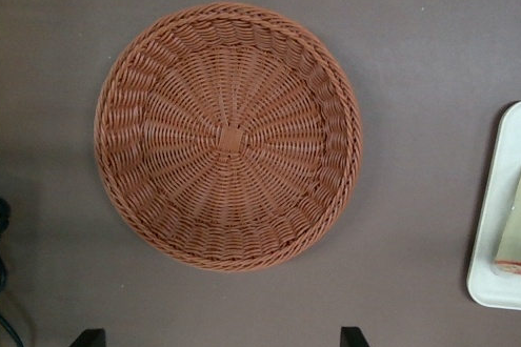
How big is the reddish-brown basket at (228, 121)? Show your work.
Physical size ≈ 29.1 cm
Edge pixels: (227, 3), (227, 270)
Size in pixels = 270 - 3 = 267 px
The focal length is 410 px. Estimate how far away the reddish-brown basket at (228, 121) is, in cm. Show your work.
Depth = focal length × physical size / size in pixels = 410 × 29.1 / 267 = 44.7 cm
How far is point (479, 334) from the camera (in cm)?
54.1
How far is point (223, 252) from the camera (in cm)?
48.2
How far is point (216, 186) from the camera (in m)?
0.496
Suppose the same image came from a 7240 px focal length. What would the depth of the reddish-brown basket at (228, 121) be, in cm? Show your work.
Depth = focal length × physical size / size in pixels = 7240 × 29.1 / 267 = 789.1 cm
